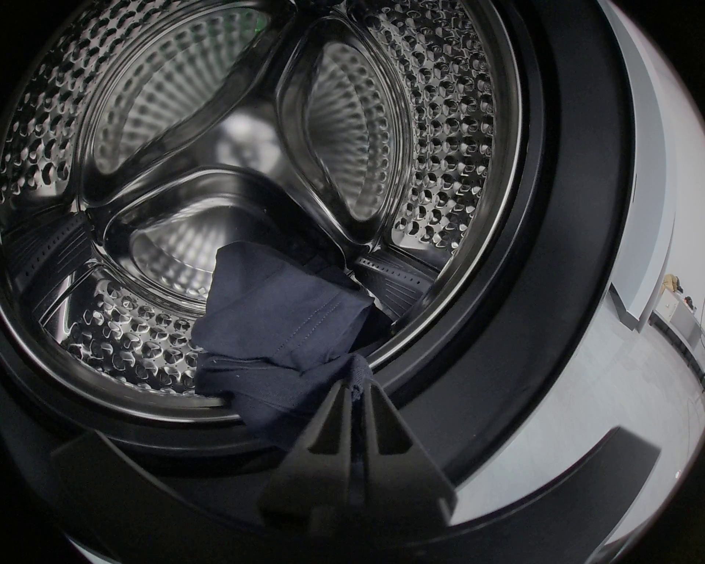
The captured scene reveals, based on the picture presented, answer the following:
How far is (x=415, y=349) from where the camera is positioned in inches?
4.07

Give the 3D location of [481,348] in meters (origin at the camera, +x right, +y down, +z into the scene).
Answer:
(0.073, 0.038, 0.090)

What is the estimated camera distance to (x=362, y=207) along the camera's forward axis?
0.313 metres

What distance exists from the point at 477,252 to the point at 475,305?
0.113ft

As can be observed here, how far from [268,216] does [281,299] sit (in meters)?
0.167

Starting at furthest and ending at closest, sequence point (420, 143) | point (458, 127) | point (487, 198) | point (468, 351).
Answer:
point (420, 143), point (458, 127), point (487, 198), point (468, 351)

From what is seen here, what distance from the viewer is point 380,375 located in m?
0.099

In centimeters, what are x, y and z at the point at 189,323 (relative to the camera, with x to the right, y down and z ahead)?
(-22.8, 5.9, 21.5)

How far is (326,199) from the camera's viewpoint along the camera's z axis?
0.262m

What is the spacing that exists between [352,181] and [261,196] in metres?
0.146

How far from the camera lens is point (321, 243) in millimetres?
291

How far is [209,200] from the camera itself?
19.1 cm

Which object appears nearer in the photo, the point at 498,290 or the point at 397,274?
the point at 498,290

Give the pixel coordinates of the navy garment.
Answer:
[279, 317]

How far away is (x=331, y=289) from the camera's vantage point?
13.5cm

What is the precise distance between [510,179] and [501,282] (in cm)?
6.8

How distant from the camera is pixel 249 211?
0.225m

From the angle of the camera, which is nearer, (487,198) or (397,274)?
(487,198)
